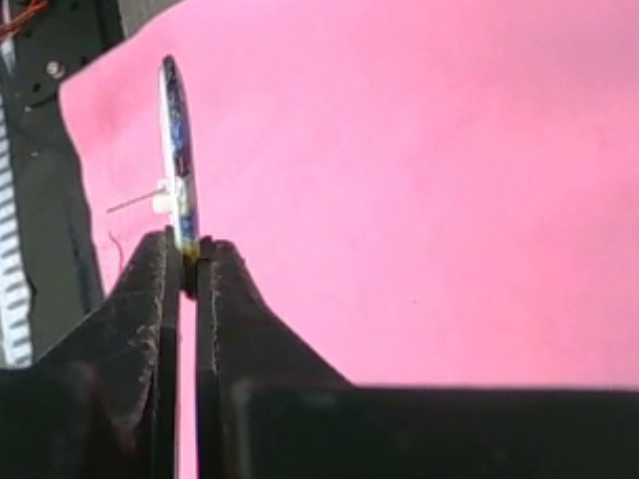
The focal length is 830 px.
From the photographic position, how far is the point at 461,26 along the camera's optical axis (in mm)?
385

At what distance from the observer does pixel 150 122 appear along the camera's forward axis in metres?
0.457

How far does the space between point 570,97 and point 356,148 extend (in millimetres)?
98

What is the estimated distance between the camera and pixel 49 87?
0.490 m

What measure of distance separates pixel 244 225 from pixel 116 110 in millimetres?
112

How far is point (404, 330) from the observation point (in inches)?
14.91

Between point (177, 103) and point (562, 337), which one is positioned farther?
point (562, 337)

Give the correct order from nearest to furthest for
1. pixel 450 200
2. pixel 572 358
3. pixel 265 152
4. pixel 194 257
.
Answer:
pixel 194 257 → pixel 572 358 → pixel 450 200 → pixel 265 152

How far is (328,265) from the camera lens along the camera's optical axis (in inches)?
15.69

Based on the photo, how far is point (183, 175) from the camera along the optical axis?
0.128 m

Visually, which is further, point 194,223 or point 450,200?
point 450,200

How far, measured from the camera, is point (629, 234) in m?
0.345

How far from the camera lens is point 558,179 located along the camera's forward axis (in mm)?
359

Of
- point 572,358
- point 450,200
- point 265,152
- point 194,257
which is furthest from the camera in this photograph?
point 265,152

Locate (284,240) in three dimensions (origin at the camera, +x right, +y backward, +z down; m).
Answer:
(-0.018, -0.410, 0.000)

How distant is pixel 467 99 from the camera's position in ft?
1.244

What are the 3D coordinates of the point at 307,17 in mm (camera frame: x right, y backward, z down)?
(-6, -421, -115)

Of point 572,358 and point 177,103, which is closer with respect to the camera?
point 177,103

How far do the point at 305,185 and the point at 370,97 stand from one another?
0.053 m

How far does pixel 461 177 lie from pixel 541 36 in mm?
71

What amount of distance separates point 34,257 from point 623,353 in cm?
32.1

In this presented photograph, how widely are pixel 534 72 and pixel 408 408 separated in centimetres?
35.2

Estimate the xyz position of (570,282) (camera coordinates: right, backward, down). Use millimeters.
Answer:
(100, -352, 16)
